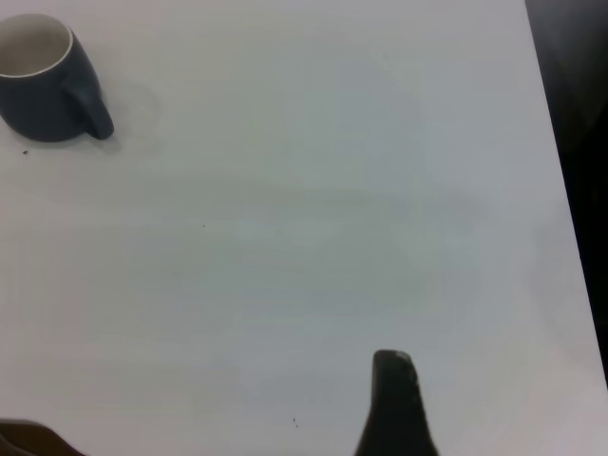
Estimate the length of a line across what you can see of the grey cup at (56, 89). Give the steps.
True size ≈ 11.1 cm
Edges: (56, 142), (57, 19)
Size in the image = √((57 - 56)² + (142 - 19)²) = 123 px
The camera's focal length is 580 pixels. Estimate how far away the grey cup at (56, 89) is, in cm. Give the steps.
Distance = focal length · true size / size in the image = 580 · 11.1 / 123 = 52.3 cm
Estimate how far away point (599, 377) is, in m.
0.478
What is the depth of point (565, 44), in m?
0.926
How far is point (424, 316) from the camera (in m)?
0.497
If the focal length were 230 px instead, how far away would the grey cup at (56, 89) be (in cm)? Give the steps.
Distance = focal length · true size / size in the image = 230 · 11.1 / 123 = 20.8 cm
